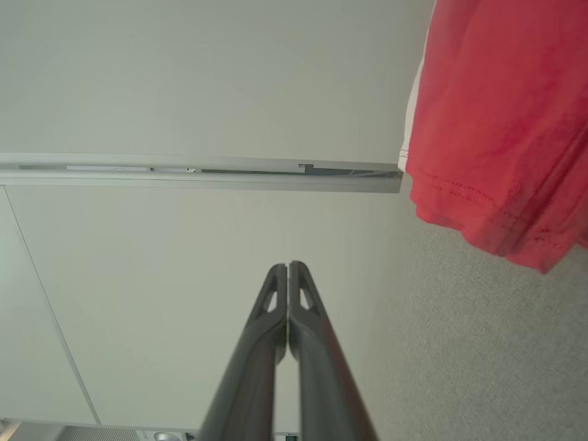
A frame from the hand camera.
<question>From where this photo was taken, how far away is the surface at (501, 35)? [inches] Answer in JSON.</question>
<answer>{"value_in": 4.9}</answer>
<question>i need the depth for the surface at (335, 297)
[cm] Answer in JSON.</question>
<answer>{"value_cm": 86.3}</answer>
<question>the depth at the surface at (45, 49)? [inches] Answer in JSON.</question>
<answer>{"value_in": 24.8}</answer>
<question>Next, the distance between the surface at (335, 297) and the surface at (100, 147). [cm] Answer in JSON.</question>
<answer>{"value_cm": 72.1}</answer>
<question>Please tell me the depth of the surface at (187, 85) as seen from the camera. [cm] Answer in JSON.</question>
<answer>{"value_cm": 66.6}</answer>
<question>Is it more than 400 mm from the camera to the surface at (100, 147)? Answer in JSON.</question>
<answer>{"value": true}</answer>
